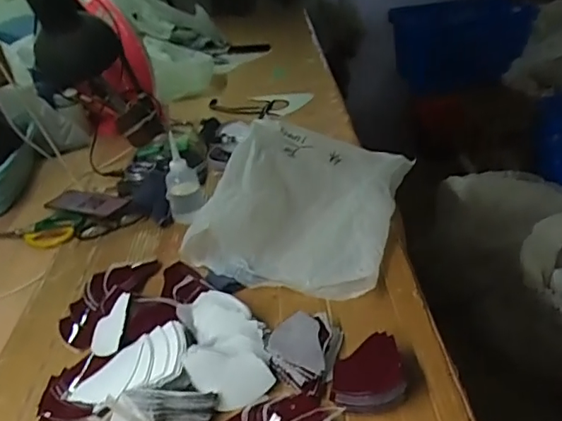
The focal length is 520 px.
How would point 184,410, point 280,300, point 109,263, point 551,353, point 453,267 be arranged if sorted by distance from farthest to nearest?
point 453,267
point 551,353
point 109,263
point 280,300
point 184,410

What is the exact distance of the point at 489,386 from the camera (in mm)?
1440

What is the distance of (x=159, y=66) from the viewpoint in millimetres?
1776

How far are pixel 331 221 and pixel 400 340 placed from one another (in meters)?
0.274

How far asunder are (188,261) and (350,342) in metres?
0.318

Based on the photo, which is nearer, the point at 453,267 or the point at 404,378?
the point at 404,378

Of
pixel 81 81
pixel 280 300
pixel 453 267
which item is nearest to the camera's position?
pixel 280 300

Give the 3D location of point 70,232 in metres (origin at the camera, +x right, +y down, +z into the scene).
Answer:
(-0.402, 0.041, 1.019)

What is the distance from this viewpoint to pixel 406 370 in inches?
24.32

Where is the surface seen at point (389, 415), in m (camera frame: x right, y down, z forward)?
(0.123, 0.233, 0.590)

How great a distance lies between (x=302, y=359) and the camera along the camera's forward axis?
2.101 feet

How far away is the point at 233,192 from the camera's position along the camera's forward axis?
2.825 ft

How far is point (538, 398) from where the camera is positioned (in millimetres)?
1391

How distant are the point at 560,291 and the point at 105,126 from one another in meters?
1.398

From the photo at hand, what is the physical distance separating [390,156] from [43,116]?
889 millimetres

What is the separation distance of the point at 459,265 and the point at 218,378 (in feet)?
4.052

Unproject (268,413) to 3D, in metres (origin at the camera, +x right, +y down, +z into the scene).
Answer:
(-0.013, 0.231, 0.598)

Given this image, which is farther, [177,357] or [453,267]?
[453,267]

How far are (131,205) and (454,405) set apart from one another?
27.50 inches

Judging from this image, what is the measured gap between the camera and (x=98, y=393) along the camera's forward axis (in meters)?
0.650

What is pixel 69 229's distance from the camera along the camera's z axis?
1022 millimetres

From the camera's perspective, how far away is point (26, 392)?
2.321 ft
